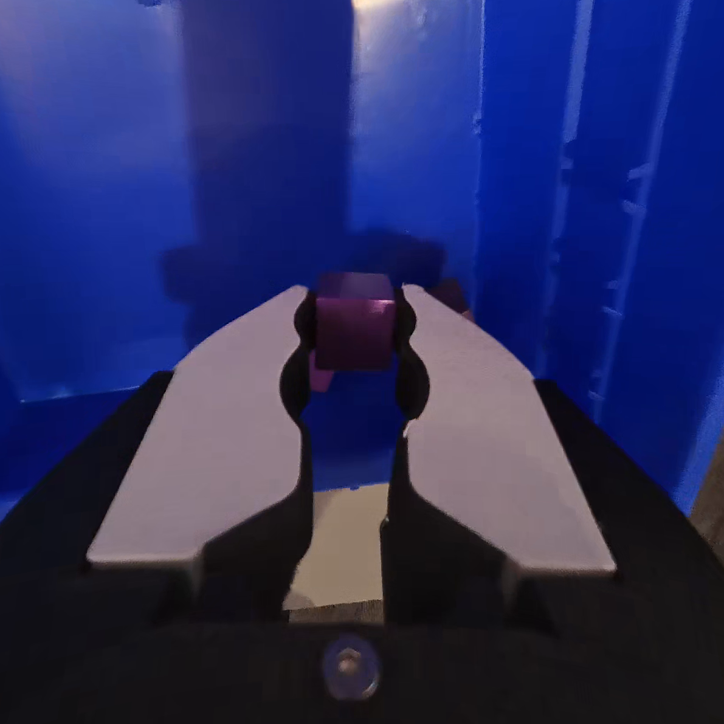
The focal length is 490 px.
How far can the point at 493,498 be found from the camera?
7.3cm

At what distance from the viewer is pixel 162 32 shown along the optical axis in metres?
0.13

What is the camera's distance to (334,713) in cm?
4.9

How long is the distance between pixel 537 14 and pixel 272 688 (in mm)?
137

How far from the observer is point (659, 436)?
0.10 metres

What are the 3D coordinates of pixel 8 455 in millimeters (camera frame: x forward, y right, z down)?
(174, -126, 32)

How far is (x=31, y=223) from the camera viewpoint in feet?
0.51

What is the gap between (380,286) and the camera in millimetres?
125

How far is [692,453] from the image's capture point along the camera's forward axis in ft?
0.31

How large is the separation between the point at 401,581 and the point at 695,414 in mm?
201

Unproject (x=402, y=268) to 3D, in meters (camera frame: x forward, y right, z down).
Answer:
(0.177, 0.015, -0.035)

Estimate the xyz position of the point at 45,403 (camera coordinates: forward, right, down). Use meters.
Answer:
(0.194, -0.126, 0.015)

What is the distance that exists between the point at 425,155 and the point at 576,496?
0.391 feet

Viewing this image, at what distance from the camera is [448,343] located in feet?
0.34

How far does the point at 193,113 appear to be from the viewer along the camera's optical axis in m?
0.14
